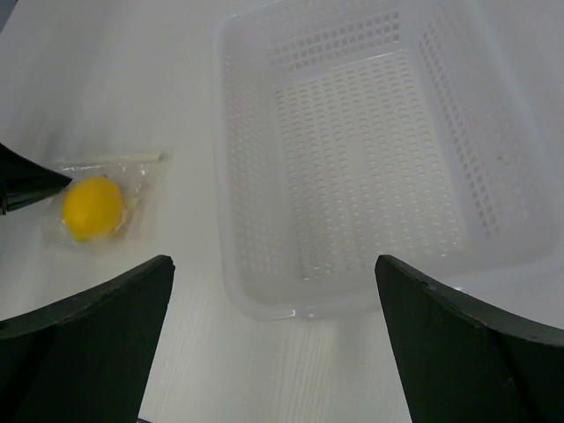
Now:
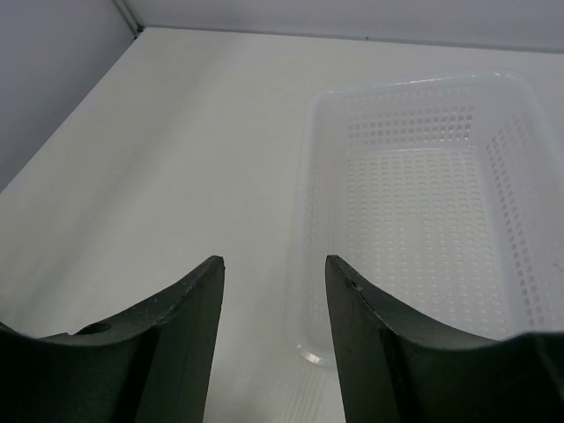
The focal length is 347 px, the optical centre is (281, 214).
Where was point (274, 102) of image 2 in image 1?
[187, 44]
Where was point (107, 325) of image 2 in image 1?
on the gripper
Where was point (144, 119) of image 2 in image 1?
[48, 93]
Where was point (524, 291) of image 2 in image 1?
[474, 193]
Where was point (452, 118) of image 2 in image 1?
[377, 20]
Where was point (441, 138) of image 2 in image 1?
[371, 47]
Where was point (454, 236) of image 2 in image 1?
[398, 151]
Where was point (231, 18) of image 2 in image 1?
out of view
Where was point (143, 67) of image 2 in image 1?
[32, 32]
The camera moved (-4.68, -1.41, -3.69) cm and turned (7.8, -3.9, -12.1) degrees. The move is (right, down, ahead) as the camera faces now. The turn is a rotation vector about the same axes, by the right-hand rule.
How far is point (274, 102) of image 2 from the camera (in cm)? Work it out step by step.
In image 1: (187, 44)
Lens distortion: small
Without the rotation = (187, 44) rotated by (-7.8, 3.9, 12.1) degrees = (246, 88)
Parallax in x = 246 - 274 = -28 px
Pixels from centre = 246 - 281 = -35 px
Depth = (focal length * move right - pixels from centre * move ahead) / parallax = (347 * (-4.68) - (-35) * (-3.69)) / (-28) = (-1623.96 - 129.15) / (-28) = -1753.11 / (-28) = 62.6 cm
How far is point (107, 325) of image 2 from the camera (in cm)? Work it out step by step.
In image 1: it moves with the camera, so can't triangulate
Estimated depth ~ 7.5 cm
